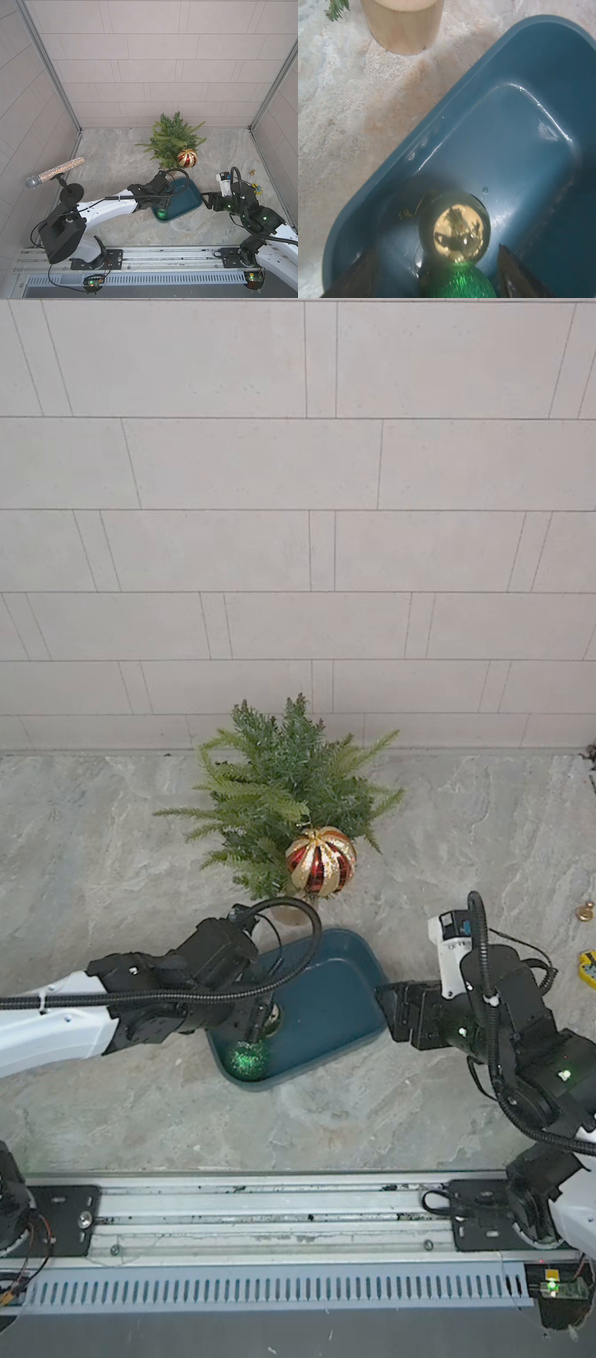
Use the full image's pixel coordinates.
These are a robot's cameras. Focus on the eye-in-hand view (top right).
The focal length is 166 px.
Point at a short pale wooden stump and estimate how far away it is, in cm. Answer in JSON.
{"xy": [403, 26], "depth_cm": 13.4}
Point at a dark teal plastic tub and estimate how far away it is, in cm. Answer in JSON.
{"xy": [595, 77], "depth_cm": 14.4}
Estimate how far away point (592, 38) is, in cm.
13.5
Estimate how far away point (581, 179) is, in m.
0.181
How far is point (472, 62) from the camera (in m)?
0.178
